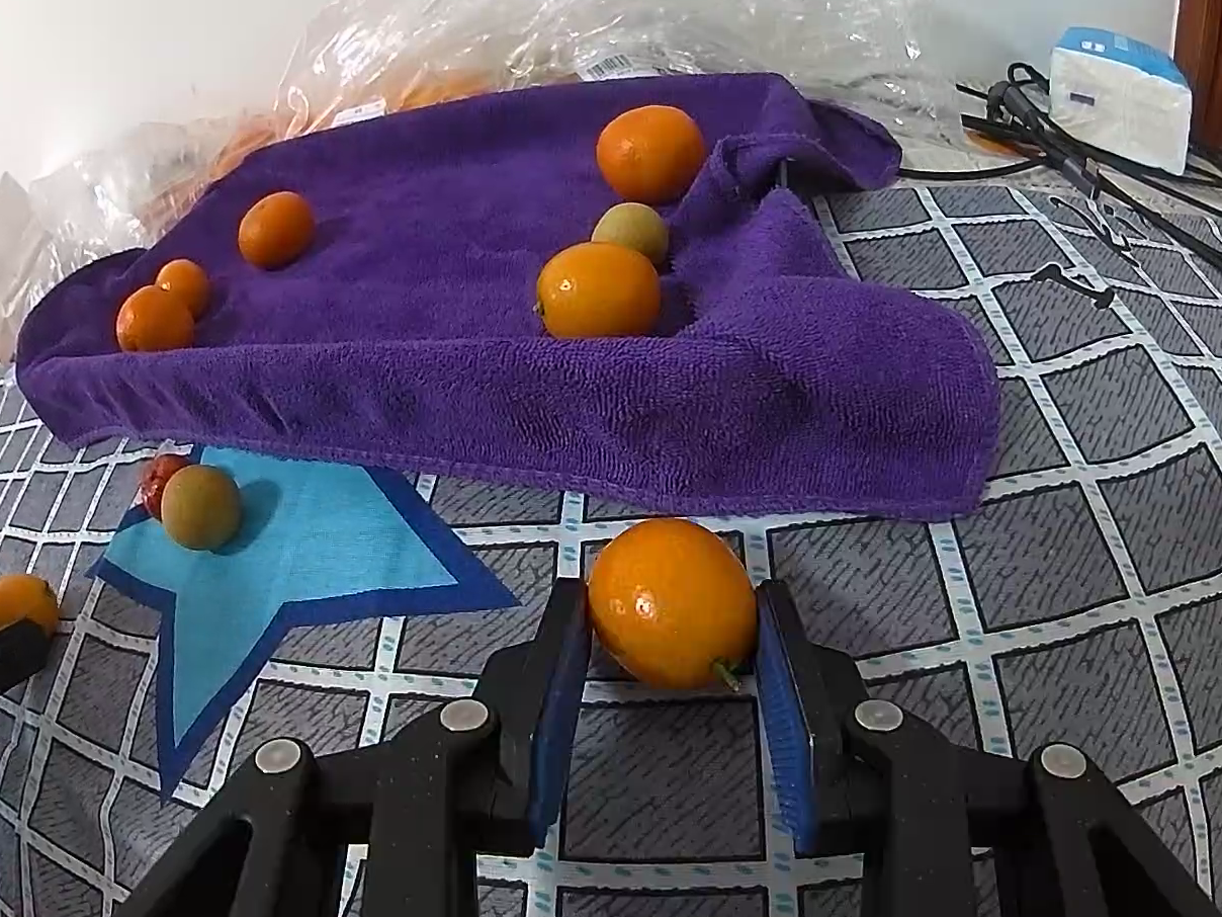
**Checking: how far is the orange at (x=672, y=597) from my camera right now? Use cm.**
Roughly 10.3 cm from the viewpoint.

**The orange at (x=672, y=597): how wide? Use cm.**
Probably around 2.8 cm.

**How far does the tan fruit at (x=638, y=227) lie from the point of view of this shot? Use cm.**
The tan fruit at (x=638, y=227) sits about 19.0 cm away.

